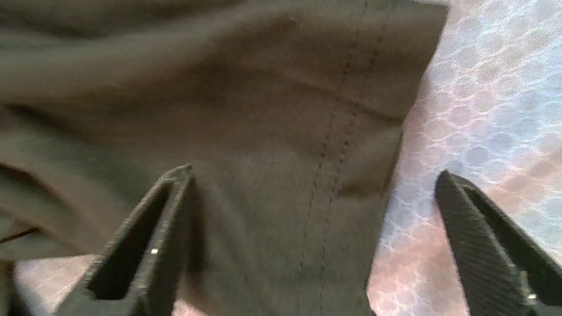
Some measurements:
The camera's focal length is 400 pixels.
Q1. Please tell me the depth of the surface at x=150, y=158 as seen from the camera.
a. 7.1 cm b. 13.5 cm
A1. b. 13.5 cm

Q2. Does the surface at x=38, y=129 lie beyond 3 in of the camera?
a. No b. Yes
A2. b. Yes

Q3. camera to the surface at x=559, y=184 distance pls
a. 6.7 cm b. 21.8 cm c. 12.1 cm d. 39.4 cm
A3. c. 12.1 cm

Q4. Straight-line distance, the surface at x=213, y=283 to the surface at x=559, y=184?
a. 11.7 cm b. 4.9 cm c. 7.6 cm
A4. a. 11.7 cm

